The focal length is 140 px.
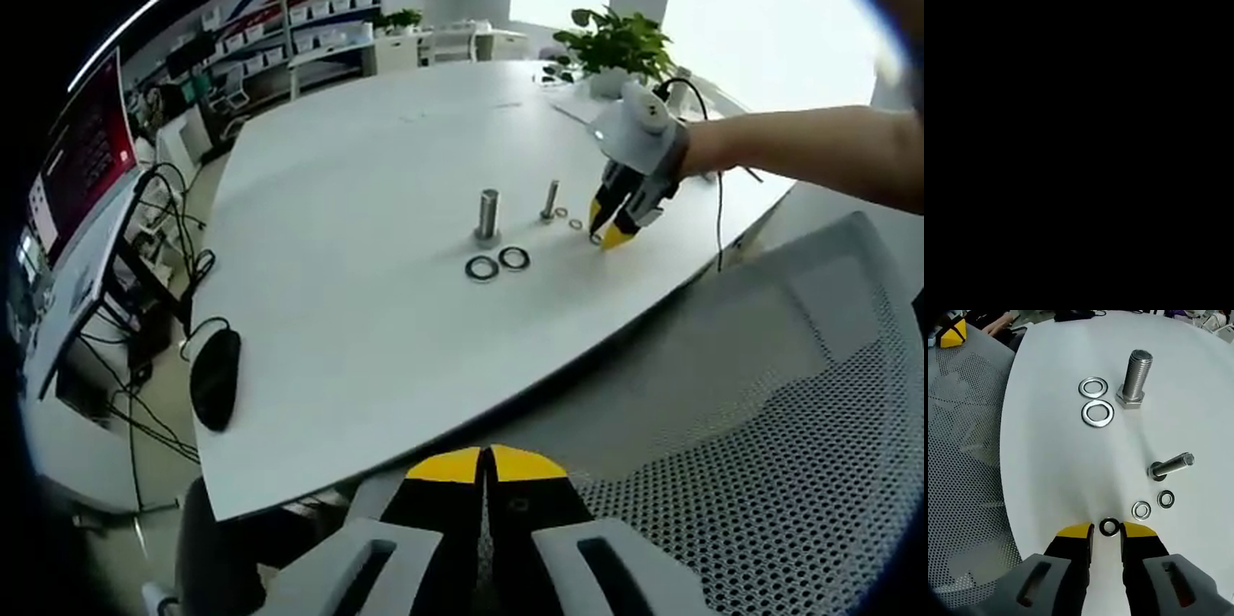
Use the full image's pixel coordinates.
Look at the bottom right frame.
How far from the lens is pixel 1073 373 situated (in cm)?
16.6

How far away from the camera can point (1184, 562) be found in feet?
0.14

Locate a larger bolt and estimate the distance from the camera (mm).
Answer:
[1134, 378], 101 mm

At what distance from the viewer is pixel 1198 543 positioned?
100 mm

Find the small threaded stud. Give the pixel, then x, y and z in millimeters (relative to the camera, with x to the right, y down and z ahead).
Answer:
[1171,465], at (63, 2, 84)

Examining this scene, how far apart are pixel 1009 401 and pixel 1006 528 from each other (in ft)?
0.57

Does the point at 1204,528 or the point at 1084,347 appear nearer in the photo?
the point at 1204,528

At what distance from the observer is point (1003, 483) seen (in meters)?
0.15

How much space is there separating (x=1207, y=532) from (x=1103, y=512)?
0.450ft

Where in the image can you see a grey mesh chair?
(946, 470)

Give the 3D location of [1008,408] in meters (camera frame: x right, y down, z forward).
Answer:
(-0.104, -0.076, 0.169)

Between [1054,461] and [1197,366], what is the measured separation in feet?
1.02

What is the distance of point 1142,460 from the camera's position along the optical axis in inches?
5.14

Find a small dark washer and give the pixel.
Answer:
[1109,526]

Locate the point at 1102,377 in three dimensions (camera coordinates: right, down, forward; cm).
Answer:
(2.5, -11.3, 15.8)

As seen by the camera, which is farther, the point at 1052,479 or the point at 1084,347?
the point at 1084,347

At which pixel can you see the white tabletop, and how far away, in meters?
[1210, 403], 0.130 meters

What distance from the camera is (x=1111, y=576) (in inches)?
4.35

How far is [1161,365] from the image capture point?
0.503 feet

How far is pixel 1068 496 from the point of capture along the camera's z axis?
0.440 feet

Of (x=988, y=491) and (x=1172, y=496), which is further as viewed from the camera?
(x=988, y=491)

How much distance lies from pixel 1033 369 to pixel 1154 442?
8.23 inches
